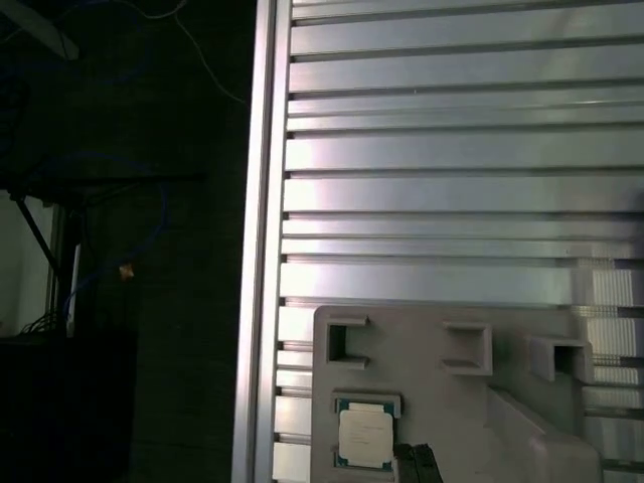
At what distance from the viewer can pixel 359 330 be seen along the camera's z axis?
0.350 m

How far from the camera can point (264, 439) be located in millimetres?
355

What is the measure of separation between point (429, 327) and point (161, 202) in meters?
1.219

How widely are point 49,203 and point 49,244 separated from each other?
0.446 ft

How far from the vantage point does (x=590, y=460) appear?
19.7cm

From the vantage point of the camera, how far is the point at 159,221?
135.1cm

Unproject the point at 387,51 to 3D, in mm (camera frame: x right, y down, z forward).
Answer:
(59, -181, 368)

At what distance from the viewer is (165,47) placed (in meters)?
1.423

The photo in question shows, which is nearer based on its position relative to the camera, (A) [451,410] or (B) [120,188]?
(A) [451,410]

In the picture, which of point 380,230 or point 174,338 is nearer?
point 380,230

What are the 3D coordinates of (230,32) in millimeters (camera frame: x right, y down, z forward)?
(-334, -764, 1410)

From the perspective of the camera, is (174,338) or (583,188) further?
(174,338)

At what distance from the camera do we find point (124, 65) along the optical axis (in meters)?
1.433

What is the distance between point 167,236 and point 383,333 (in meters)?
1.161

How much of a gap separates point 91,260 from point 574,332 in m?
1.431

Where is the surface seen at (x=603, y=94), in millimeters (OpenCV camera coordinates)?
(253, -139, 358)

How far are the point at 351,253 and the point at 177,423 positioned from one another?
3.991ft

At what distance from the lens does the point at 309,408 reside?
35.7cm

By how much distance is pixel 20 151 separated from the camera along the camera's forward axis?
142.6 cm

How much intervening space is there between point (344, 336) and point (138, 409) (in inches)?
48.52

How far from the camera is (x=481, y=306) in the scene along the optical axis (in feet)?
1.151
